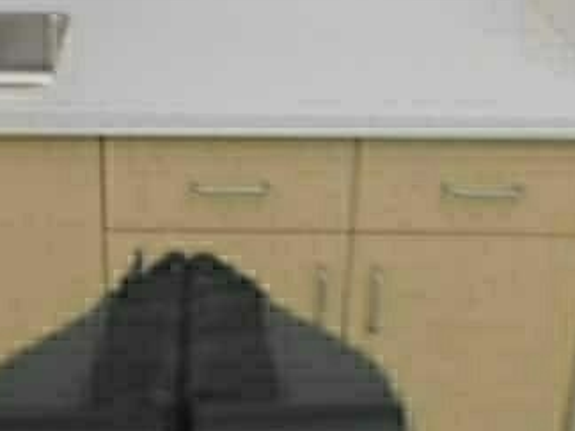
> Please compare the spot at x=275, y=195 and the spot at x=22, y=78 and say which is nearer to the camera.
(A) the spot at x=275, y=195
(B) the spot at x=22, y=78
A
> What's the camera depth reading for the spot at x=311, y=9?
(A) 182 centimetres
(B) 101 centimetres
A
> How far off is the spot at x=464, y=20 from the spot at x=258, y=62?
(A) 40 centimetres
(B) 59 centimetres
A
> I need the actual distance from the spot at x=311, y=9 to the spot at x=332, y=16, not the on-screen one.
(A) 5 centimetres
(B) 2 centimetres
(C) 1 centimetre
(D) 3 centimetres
A
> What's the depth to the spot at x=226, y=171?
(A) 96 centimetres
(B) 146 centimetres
B
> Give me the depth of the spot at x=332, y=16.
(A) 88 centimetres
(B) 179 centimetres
B
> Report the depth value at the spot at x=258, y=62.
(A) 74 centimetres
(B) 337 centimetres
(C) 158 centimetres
C
